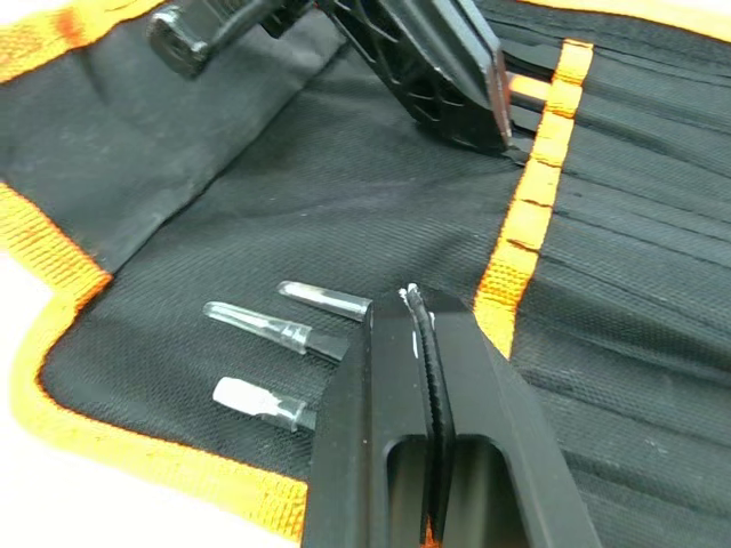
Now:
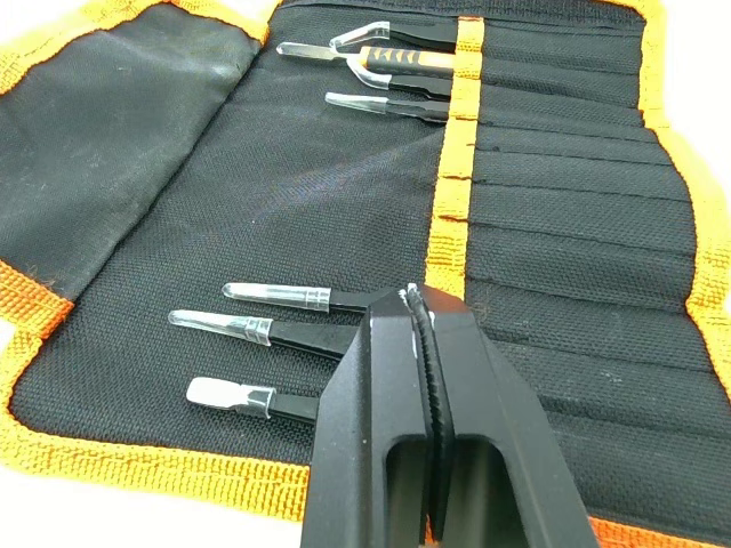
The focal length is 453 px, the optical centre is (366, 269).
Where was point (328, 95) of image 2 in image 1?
hidden
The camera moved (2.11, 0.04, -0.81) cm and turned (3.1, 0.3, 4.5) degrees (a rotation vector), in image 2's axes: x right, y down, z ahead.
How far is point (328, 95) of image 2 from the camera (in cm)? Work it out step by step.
In image 1: hidden, so can't triangulate
Depth ≈ 17.1 cm
